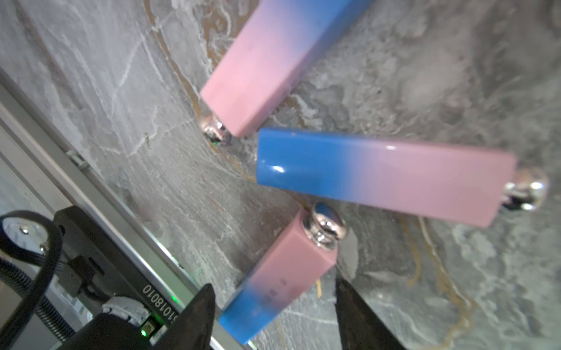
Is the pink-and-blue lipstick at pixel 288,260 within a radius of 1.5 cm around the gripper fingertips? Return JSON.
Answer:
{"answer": false}
